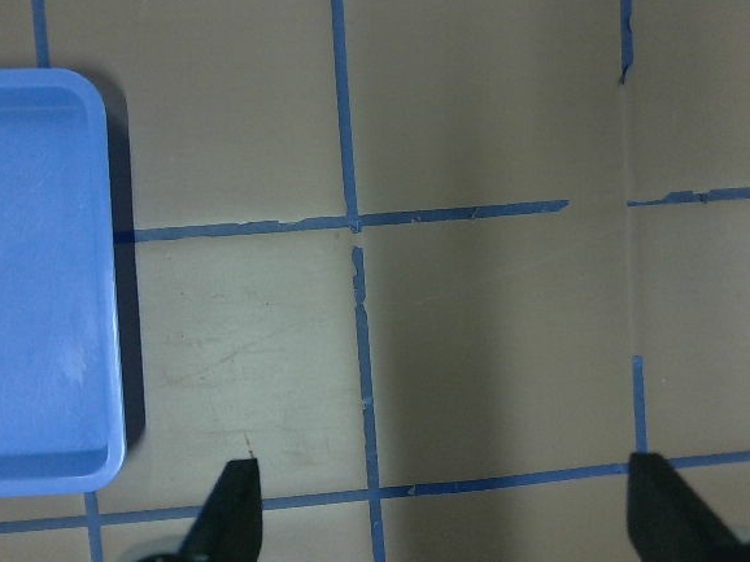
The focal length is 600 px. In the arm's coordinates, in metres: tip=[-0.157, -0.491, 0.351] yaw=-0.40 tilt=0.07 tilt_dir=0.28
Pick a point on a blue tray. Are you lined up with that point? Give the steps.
Blue tray: pixel (39, 264)
Where the gripper would land: (386, 293)
Error right in the image ≈ -0.285 m
Error up in the image ≈ 0.028 m
Image right, in the arm's axes = (cos(yaw), sin(yaw)) = (cos(-0.40), sin(-0.40)) = (0.921, -0.389)
Image up, in the arm's axes = (-sin(yaw), cos(yaw)) = (0.389, 0.921)
Move = error right × image right + error up × image up = -0.285 × (0.921, -0.389) + 0.028 × (0.389, 0.921) = (-0.252, 0.137) m
Target = tip + move = (-0.157, -0.491) + (-0.252, 0.137) = (-0.409, -0.354) m
Distance to move = √((-0.252)² + 0.137²) = 0.287 m
Lined up (within 0.02 m)? 0.287 ≥ 0.02, so no
